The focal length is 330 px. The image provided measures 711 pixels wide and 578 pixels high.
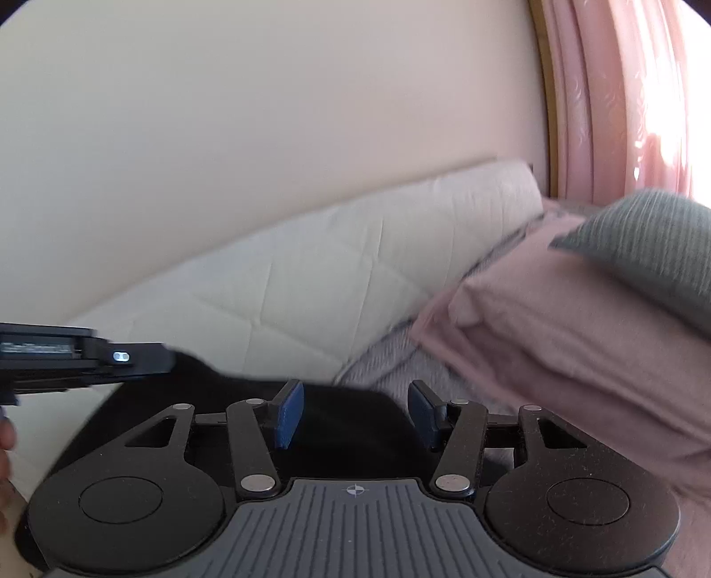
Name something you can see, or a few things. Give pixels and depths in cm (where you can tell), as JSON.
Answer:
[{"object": "quilted white mattress", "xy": [311, 276], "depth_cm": 44.8}, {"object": "black garment", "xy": [351, 427]}, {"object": "folded pink garment", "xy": [555, 338], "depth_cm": 36.7}]

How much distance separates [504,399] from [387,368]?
16.6cm

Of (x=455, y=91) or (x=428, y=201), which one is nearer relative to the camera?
(x=428, y=201)

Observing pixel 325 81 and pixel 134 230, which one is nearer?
pixel 134 230

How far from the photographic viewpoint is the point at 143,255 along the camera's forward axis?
410 millimetres

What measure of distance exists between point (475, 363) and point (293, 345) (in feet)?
0.810

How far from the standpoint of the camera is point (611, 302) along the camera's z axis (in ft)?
1.051

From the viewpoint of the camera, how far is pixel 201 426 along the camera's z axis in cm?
8.0

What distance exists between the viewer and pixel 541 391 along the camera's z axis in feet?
1.192

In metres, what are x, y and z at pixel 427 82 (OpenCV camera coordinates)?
(0.184, -0.518, 0.635)

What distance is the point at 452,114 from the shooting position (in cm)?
71.0

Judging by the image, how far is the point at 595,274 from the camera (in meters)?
0.345

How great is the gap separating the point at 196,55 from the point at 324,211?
1.112 ft

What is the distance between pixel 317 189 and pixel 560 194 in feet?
3.904

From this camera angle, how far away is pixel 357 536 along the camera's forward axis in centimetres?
4.4

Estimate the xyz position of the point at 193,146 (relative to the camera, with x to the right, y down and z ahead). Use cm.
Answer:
(-23.4, -23.5, 41.5)

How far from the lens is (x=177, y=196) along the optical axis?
0.423 m

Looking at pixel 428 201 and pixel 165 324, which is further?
pixel 428 201
